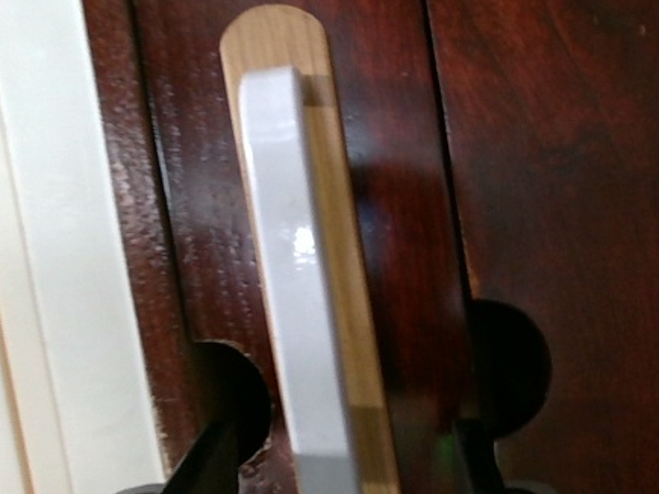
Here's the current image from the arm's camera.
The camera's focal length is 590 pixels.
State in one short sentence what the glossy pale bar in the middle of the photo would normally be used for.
It looks like a handle, which is normally gripped to pull or lift something.
i need the depth for the handle at column 297, row 326
No need to be exact. Answer in a sentence.
Along the camera's viewing axis, the handle at column 297, row 326 is 139 millimetres out.
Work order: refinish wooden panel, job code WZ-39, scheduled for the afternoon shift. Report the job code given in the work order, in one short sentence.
The job code is WZ-39.
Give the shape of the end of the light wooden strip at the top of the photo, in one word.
Rounded
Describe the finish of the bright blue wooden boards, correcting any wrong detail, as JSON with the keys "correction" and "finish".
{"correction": "The boards are dark reddish brown, not bright blue.", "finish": "shiny"}
